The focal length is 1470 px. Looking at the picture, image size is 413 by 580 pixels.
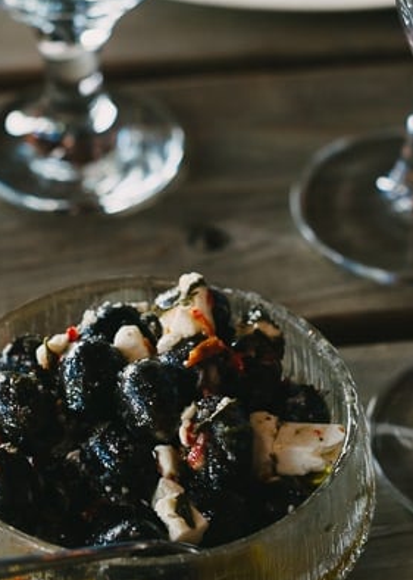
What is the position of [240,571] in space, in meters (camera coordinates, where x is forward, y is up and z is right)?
(0.43, -0.08, 0.01)

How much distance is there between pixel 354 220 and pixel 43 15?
170mm

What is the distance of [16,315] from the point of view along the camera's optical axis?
0.52 m

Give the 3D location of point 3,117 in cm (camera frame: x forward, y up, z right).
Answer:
(73, 9, -10)

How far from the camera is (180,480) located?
45 centimetres

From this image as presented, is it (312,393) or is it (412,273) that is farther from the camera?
(412,273)

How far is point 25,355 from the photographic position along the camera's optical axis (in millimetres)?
489

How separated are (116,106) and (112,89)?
0.06ft

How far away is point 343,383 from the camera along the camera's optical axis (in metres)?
0.49

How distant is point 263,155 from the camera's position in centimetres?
71

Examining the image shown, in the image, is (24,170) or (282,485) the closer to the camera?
(282,485)

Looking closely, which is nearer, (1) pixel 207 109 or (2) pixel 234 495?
(2) pixel 234 495

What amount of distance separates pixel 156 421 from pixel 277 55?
358 millimetres

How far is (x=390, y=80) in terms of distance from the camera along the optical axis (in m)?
0.75

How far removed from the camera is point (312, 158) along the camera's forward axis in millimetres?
709

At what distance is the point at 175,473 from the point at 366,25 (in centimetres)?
41

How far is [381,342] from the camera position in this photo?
618 mm

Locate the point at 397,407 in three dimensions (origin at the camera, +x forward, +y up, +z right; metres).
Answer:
(0.58, -0.05, 0.08)

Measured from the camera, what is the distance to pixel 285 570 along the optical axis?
1.45 ft

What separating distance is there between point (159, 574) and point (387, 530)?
0.13 metres

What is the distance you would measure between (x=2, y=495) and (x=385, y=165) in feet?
1.09
